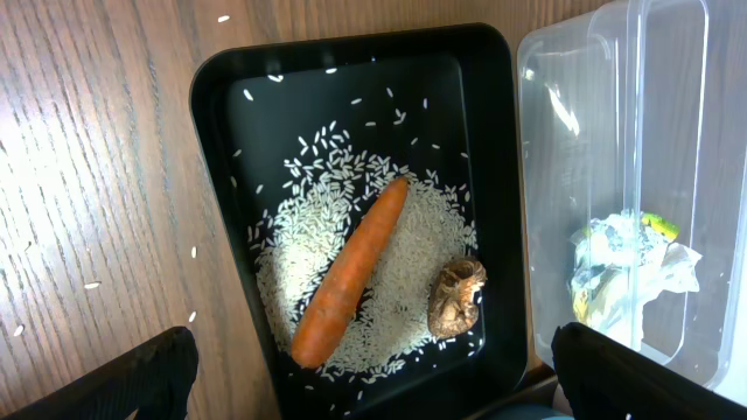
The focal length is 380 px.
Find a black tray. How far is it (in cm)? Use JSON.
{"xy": [445, 64], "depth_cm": 25.8}
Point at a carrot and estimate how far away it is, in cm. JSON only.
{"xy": [330, 310], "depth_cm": 23.5}
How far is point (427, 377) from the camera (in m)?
0.31
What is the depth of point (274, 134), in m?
0.22
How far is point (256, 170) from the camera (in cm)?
22.3
